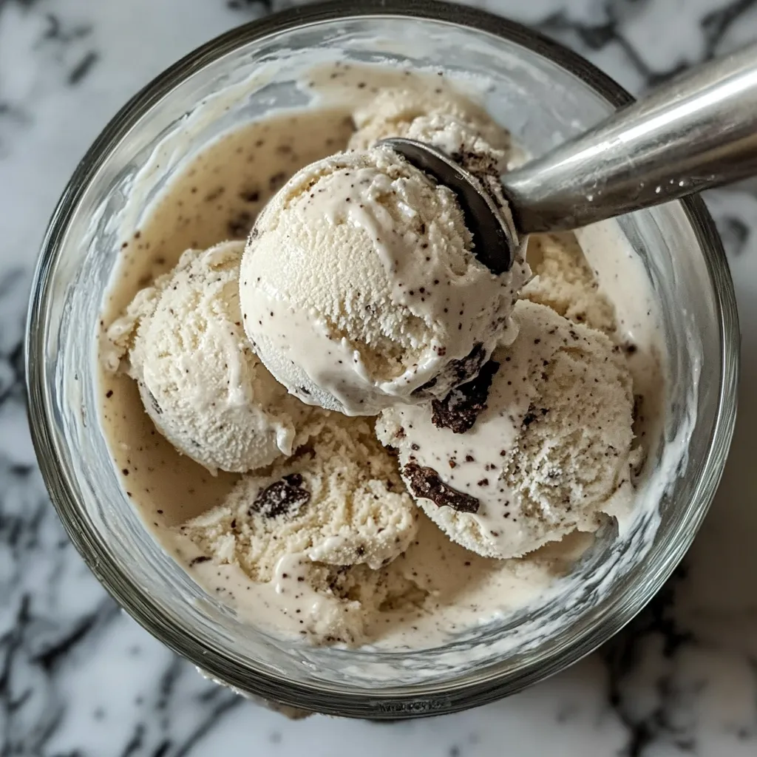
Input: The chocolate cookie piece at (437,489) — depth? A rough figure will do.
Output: 27 centimeters, roughly.
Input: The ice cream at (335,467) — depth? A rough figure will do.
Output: 28 centimeters, roughly.
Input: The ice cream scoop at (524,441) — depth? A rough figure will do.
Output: 26 centimeters, roughly.
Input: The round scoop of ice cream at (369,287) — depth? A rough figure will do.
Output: 23 centimeters, roughly.
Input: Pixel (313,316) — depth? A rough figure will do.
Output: 24 centimeters, roughly.
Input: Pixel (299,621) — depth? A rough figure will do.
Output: 27 centimeters, roughly.
